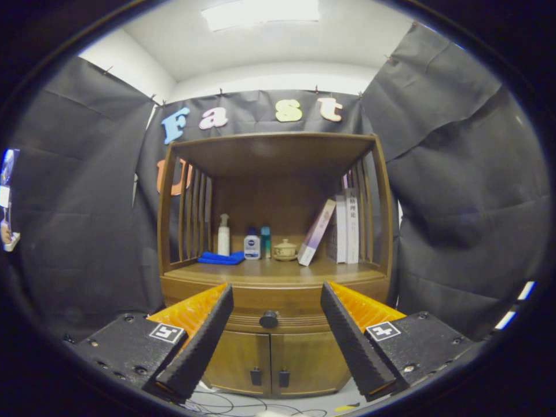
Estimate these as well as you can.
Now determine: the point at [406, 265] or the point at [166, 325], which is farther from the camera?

The point at [406, 265], it's more distant.

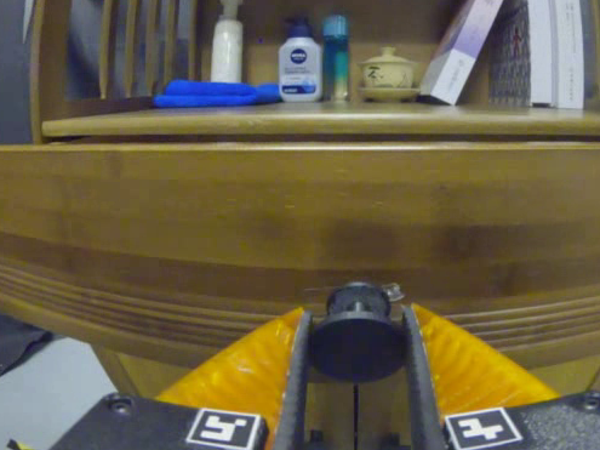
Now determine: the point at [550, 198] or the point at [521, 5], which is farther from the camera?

The point at [521, 5], it's more distant.

